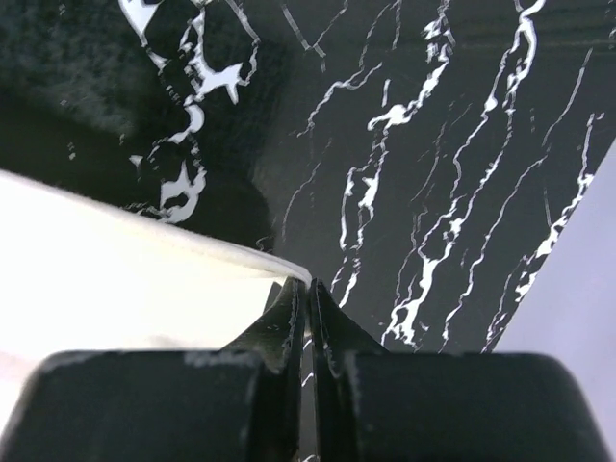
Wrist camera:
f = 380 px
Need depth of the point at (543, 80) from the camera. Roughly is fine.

around 20 centimeters

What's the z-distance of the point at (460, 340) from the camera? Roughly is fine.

around 27 centimeters

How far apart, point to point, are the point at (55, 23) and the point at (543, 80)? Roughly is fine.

around 22 centimeters

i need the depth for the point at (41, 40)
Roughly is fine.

around 13 centimeters

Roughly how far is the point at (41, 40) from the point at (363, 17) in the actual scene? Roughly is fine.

around 12 centimeters

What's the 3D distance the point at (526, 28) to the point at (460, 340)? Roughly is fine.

around 20 centimeters

